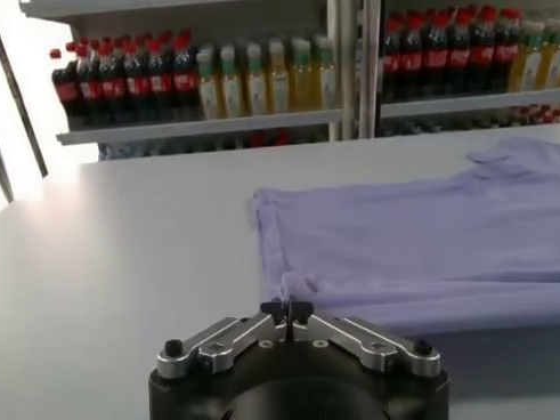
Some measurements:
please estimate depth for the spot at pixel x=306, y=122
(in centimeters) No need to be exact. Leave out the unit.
118
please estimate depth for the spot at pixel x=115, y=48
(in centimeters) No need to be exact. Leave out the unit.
113
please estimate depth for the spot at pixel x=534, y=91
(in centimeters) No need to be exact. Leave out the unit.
119
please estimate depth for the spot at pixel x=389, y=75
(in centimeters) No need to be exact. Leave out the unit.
115
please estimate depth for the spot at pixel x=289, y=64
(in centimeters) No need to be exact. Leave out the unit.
115
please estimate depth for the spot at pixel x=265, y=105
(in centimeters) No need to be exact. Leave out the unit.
116
